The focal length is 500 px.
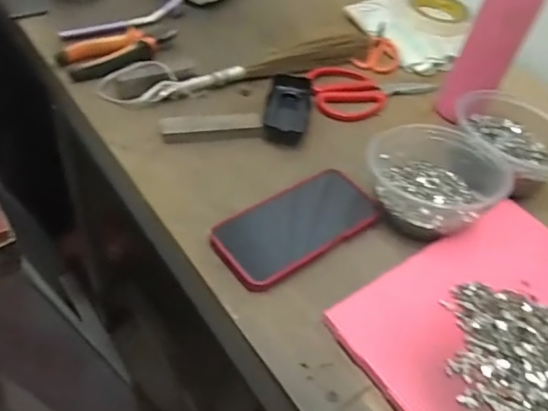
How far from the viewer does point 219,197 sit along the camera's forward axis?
0.52m

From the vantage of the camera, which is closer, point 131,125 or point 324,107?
point 131,125

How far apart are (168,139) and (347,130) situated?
0.21 meters

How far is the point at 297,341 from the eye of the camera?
418mm

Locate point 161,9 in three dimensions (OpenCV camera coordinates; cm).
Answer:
(-16.0, -27.9, 71.6)

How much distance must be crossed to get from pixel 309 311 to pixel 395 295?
0.252 ft

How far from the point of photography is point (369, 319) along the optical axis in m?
0.42

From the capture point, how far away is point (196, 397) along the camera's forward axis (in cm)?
99.0

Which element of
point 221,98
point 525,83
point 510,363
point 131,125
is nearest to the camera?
point 510,363

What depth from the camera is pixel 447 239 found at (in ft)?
1.62

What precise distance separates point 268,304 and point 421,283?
14.0cm

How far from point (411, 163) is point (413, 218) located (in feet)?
0.30

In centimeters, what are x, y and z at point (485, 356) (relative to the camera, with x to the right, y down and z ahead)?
(17.1, 12.2, 40.8)

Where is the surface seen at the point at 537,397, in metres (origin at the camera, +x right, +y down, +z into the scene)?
(0.202, 0.147, 0.387)

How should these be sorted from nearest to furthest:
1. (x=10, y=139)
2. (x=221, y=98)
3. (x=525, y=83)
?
(x=221, y=98) < (x=525, y=83) < (x=10, y=139)

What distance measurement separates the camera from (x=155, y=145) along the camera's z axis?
55.1 cm

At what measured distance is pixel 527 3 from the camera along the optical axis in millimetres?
552

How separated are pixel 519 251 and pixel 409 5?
1.534 ft

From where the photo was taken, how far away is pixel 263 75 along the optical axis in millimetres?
655

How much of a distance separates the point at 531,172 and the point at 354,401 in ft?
1.04

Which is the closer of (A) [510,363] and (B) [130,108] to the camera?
(A) [510,363]

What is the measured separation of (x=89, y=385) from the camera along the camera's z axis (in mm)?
794

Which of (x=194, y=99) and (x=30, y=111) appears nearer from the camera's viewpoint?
(x=194, y=99)
